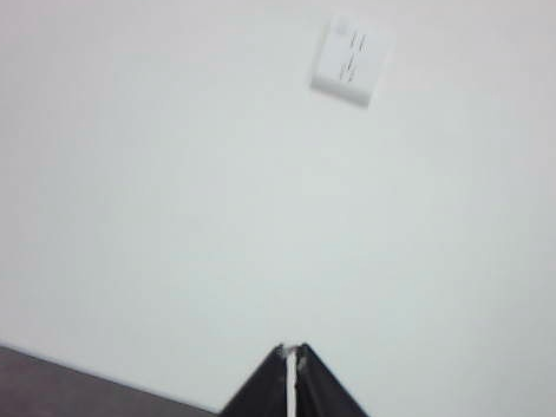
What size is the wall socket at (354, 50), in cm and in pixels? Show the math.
Physical size ≈ 9.5 cm
Edge pixels: (338, 95), (364, 25)
Size in the image = √((364 - 338)² + (95 - 25)²) = 75 px
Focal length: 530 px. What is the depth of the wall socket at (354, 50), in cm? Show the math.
Distance = focal length × physical size / size in the image = 530 × 9.5 / 75 = 67.1 cm
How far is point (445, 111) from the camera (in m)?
0.736
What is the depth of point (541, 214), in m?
0.753
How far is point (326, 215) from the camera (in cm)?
74.3
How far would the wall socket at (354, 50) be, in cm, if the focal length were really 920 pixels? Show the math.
Distance = focal length × physical size / size in the image = 920 × 9.5 / 75 = 116.5 cm
